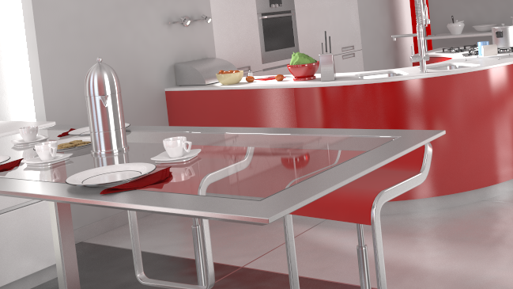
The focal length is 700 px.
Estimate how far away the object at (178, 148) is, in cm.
188.9
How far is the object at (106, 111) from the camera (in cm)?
213.7
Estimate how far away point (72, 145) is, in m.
2.260
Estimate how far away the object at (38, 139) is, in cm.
245.4
